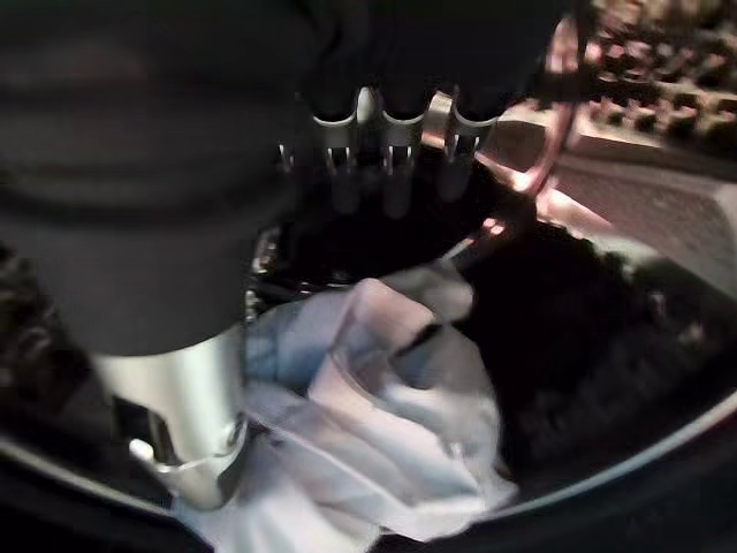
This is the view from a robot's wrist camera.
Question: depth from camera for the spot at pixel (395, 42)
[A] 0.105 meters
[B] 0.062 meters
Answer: [B]

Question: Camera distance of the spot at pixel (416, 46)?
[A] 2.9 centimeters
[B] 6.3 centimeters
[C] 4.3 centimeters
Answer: [B]

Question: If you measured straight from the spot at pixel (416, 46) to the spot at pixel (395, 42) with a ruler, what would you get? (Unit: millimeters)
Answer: 4 millimeters.

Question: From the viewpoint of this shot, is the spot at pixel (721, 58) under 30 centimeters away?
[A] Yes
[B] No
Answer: [A]

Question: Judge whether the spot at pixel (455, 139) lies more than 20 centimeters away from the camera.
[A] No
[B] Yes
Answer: [A]

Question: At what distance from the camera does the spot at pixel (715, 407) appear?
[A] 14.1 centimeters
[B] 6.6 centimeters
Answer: [A]

